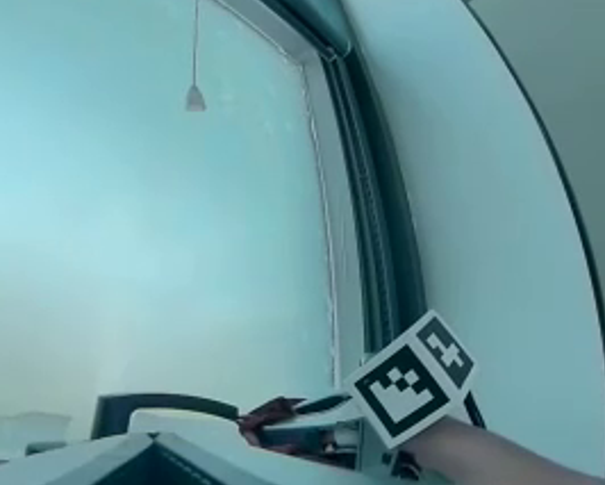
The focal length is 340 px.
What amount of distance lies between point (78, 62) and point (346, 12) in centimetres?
77.5

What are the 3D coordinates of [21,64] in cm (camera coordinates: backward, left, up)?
(-23.5, 24.7, 18.4)

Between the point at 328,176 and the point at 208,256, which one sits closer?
the point at 208,256

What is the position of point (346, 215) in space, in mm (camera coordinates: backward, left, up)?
(-612, -74, 45)

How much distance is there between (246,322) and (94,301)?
0.19 meters

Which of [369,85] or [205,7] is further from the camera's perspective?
[369,85]

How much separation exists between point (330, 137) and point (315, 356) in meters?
0.40

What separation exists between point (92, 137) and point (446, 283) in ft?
1.80

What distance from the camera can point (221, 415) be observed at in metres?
0.27

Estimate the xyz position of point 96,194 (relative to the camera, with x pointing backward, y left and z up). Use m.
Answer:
(-0.271, 0.180, 0.047)

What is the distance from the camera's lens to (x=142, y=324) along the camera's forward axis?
0.28 metres

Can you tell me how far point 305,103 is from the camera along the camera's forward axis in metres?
0.71

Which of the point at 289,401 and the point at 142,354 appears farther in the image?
the point at 289,401

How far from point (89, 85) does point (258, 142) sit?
0.27 m

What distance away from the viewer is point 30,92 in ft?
0.78

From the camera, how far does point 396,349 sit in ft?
0.87

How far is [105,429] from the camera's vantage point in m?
0.19

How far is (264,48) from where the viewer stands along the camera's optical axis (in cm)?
65.7

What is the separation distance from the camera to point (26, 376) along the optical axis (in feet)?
0.58

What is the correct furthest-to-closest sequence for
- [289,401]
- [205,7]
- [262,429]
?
[205,7] > [289,401] > [262,429]

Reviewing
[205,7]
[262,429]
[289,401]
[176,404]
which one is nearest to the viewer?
[176,404]

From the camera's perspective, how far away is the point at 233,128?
18.89 inches

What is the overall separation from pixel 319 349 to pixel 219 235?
23.4cm
